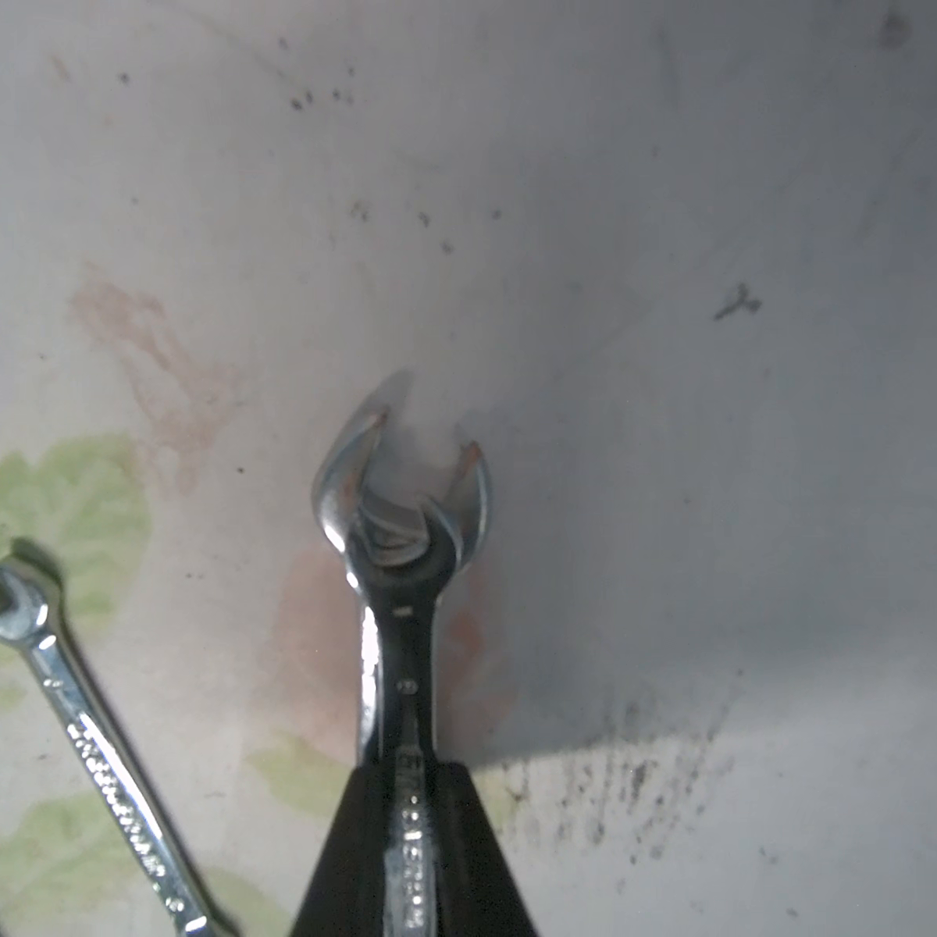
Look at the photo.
Question: Relative to the TCP, is the mid open-end wrench seen at column 16, row 593 off to the right?
Options: No | Yes
Answer: No

Question: How far into the scene is the mid open-end wrench seen at column 16, row 593, counting from the camera?
Options: 13.5 cm | 9.0 cm | 6.0 cm
Answer: 9.0 cm

